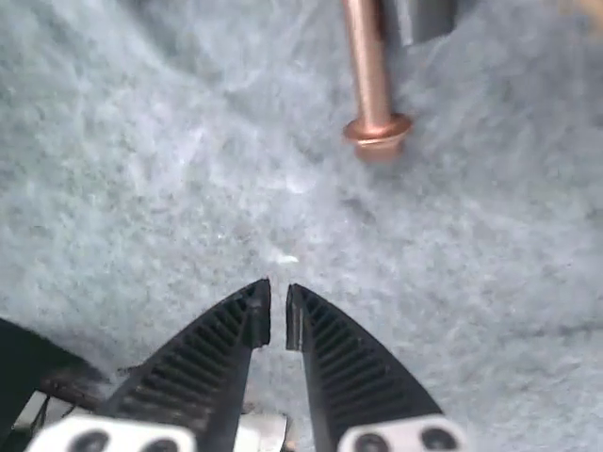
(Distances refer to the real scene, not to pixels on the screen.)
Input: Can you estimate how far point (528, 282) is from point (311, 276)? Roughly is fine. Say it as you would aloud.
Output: Nine centimetres
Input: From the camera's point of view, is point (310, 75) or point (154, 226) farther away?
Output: Point (154, 226)
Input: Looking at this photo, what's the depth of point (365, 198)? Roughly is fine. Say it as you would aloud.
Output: Sixteen centimetres
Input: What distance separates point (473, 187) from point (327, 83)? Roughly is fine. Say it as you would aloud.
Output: Six centimetres
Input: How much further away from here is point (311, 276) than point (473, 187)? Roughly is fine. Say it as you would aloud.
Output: Three centimetres
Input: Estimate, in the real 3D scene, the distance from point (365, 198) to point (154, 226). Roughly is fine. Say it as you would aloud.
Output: Nine centimetres
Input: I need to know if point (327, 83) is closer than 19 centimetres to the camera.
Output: Yes
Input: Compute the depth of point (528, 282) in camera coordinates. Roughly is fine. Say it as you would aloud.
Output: Eighteen centimetres
